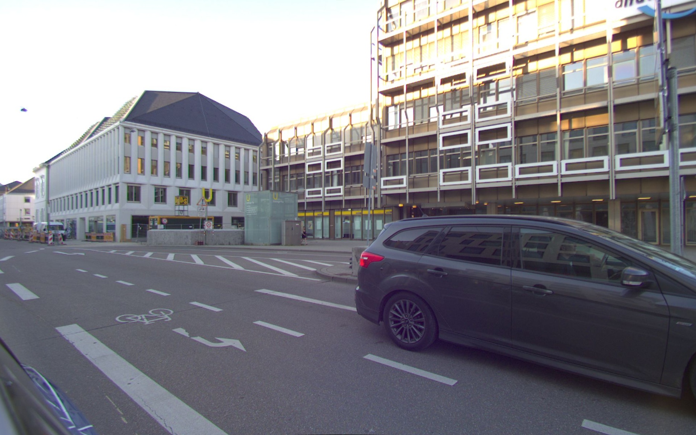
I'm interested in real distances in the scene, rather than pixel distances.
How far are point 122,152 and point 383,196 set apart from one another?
3038 cm

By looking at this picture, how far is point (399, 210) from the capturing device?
31954mm

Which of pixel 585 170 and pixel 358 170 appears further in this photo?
pixel 358 170

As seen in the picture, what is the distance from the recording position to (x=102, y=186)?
1745 inches

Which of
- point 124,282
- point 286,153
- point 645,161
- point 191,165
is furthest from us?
point 191,165

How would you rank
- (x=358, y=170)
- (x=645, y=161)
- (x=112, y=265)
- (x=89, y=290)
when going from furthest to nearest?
(x=358, y=170)
(x=645, y=161)
(x=112, y=265)
(x=89, y=290)

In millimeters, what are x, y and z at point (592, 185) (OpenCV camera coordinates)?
(14613, -1774, 21175)

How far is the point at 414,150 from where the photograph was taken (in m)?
28.2

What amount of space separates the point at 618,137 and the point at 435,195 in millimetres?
11783

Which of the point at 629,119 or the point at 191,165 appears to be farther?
the point at 191,165

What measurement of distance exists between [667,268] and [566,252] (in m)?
1.31

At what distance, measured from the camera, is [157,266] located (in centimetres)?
1237

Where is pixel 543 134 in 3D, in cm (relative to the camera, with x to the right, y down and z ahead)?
(1272, -506, 2294)

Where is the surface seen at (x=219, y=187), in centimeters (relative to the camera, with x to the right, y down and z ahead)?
(-1684, -376, 4936)

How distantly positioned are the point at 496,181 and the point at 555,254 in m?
21.1

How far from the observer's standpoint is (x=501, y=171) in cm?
2424

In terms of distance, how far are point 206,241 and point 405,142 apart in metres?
17.1

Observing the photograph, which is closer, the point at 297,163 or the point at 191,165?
the point at 297,163

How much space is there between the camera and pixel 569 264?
3658 mm

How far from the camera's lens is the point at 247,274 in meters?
9.85

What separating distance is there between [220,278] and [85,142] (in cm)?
5795

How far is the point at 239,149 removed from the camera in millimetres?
52114

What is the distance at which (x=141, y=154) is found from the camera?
42233mm
